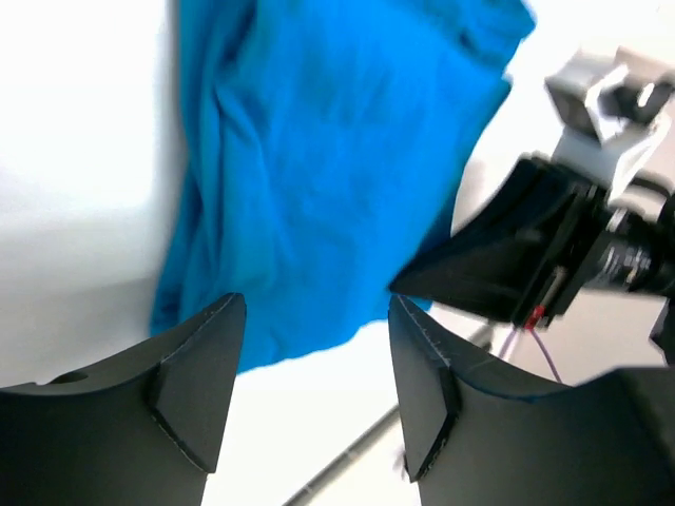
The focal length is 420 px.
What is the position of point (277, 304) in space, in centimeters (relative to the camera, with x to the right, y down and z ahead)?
(-2.5, 2.3, 20.1)

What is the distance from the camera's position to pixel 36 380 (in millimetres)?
148

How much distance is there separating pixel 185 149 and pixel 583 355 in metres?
0.751

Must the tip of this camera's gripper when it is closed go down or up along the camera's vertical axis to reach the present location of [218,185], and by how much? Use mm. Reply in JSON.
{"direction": "up", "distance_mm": 43}

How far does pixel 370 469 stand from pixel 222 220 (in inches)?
16.71

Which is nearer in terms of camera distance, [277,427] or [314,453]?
[277,427]

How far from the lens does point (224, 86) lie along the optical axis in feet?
0.436

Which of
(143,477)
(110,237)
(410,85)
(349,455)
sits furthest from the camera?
(349,455)

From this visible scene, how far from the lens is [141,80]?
0.134 meters

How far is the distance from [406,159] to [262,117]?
0.310ft

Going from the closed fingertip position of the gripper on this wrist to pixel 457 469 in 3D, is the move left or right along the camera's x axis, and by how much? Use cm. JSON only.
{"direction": "right", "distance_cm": 2.7}

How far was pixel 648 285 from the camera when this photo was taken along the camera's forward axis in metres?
0.274

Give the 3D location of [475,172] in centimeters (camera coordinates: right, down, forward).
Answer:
(12.5, -7.3, 35.5)

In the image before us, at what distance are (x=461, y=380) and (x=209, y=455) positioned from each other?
7.3 cm

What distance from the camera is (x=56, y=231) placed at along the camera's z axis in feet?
0.438

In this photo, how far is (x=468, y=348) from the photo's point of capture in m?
0.095

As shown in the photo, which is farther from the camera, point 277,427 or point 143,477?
point 277,427

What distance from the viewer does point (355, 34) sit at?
0.150m

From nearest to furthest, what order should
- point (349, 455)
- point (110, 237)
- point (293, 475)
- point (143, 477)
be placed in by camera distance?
point (143, 477)
point (110, 237)
point (293, 475)
point (349, 455)

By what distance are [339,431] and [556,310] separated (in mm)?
213

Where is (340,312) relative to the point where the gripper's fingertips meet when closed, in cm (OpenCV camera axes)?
(1.1, 1.4, 8.3)

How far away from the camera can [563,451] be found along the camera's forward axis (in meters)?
0.044

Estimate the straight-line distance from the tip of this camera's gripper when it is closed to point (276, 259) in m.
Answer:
0.044

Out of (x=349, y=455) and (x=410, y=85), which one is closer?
(x=410, y=85)

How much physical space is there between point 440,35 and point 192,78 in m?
0.134

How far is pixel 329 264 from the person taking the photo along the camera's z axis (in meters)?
0.212

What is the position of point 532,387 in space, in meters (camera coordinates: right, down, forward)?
(0.033, 0.021, 0.067)
